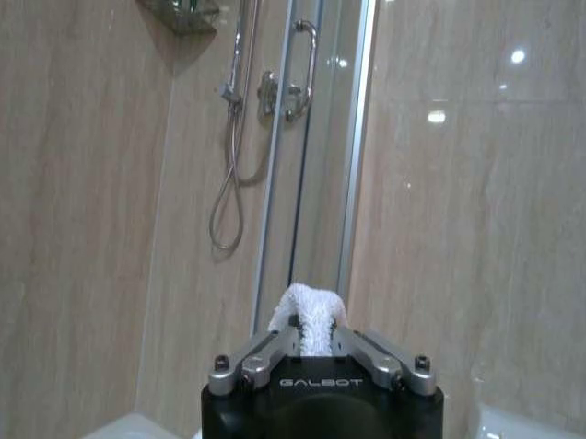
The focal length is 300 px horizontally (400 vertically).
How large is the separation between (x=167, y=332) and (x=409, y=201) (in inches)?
36.73

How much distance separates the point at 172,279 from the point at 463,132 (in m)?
1.038

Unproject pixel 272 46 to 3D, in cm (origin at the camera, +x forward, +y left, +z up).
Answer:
(104.6, 6.9, 45.0)

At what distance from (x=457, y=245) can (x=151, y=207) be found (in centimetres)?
108.0

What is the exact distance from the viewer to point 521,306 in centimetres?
70.8

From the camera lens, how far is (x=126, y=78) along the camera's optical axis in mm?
1044

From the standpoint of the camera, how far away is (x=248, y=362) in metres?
0.148

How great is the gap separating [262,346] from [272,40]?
1.024 meters

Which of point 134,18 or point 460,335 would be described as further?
point 134,18

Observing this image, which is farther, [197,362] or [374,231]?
[197,362]

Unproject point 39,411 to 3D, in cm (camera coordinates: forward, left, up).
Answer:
(90.4, 76.4, -43.5)

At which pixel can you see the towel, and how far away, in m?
(311,317), 0.199 m

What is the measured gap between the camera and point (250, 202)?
104.1 cm

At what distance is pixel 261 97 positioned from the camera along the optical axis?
1001mm

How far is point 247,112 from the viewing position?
1.069 metres

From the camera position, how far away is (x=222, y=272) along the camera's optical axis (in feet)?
3.484

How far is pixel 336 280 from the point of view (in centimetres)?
89.2

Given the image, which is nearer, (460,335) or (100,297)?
(460,335)
